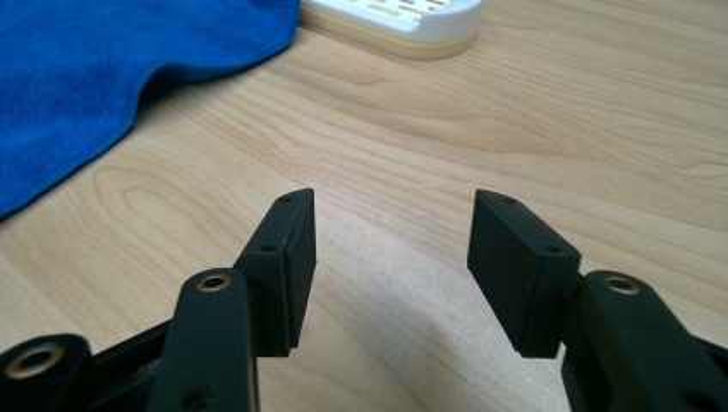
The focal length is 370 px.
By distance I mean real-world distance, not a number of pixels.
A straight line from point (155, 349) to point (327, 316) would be 7.0 centimeters long.
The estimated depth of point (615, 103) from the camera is 19.1 centimeters.
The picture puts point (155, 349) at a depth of 6.5 centimeters.
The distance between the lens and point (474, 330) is 12.6 centimeters.
